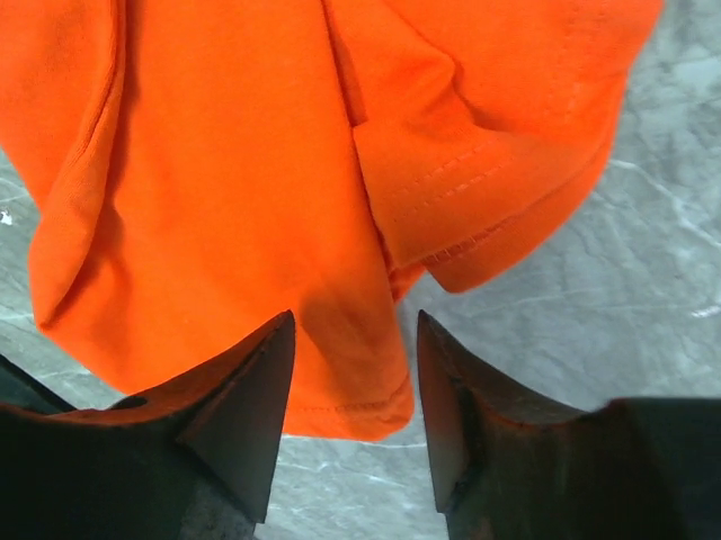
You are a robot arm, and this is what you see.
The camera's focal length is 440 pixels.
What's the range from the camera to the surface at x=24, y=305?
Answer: Roughly 19.0 cm.
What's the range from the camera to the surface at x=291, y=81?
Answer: Roughly 11.8 cm.
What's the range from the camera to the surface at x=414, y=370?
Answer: Roughly 19.1 cm.
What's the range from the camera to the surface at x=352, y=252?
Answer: Roughly 14.1 cm.
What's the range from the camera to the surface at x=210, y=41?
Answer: Roughly 11.5 cm.
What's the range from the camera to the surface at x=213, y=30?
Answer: Roughly 11.4 cm.
